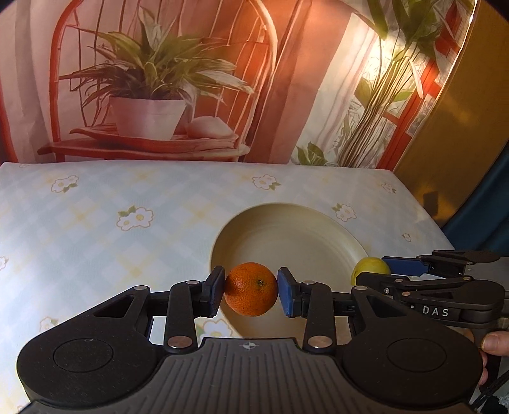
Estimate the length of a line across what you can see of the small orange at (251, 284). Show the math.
True size ~ 3.5 cm
Edge pixels: (251, 262), (251, 316)
Apparent size = 316 - 262 = 54 px
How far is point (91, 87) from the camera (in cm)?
30.0
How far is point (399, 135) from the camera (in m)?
0.56
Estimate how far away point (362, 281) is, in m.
0.20
